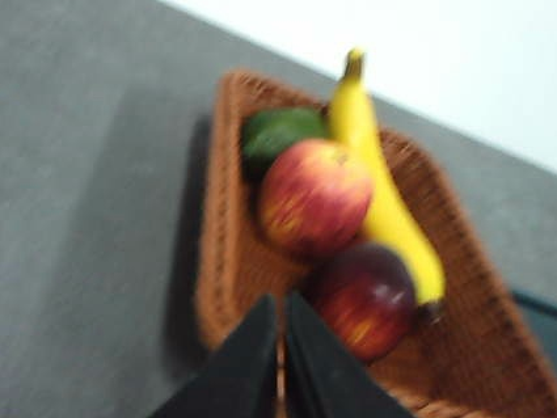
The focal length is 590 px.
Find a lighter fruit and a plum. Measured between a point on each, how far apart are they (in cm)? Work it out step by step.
Lighter fruit: at (313, 197), depth ≈ 35.0 cm
Plum: at (363, 300), depth ≈ 29.6 cm
Difference across the image ≈ 5.4 cm
Depth difference = 35.0 - 29.6 = 5.4 cm
Total distance = √(difference across the image² + depth difference²) = √(5.4² + 5.4²) = 7.6 cm
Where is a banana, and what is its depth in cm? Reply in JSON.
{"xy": [383, 194], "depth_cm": 41.5}
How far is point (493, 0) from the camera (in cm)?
72.6
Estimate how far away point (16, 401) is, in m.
0.23
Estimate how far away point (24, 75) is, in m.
0.43
